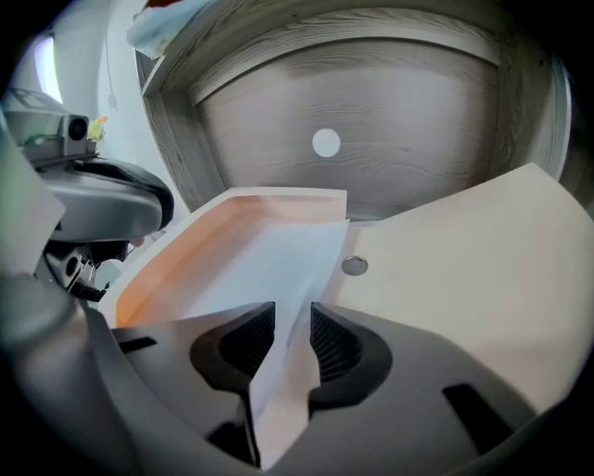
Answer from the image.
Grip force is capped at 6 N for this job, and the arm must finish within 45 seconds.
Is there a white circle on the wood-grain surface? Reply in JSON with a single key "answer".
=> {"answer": "yes"}
i need the depth for the surface at (320, 221)
=> 21.7 centimetres
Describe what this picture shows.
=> A gripper with two dark ridged fingers reaches toward a white sheet and an open peach and cream holder, with a wood-grain panel behind and other robot equipment at the left.
Work out how far the surface at (191, 137) is from the camera's viewpoint.
=> 26.2 centimetres
If you measured straight from the surface at (326, 127) to the surface at (246, 212) with a ruler, what would you get?
=> 20.3 centimetres
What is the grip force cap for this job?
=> The grip force is capped at 6 N.
Who's closer to the camera, the open peach folder at (186, 245) or the surface at (205, 175)?
=> The open peach folder at (186, 245)
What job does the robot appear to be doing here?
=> Handling a sheet of paper
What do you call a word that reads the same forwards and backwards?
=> A palindrome
